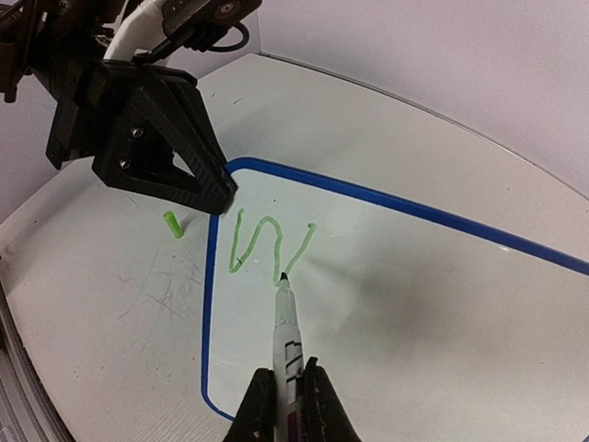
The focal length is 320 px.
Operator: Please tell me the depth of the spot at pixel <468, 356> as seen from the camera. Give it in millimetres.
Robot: I'd say 139 millimetres.
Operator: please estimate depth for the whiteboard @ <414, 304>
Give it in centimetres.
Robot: About 14.3 centimetres from the camera.
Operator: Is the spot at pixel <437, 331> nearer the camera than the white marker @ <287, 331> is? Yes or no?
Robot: no
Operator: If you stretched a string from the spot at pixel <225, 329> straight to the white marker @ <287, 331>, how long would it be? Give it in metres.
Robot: approx 0.104 metres
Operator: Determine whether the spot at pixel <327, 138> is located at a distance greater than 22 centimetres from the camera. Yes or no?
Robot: yes
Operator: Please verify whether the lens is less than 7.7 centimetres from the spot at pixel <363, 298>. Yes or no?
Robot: no
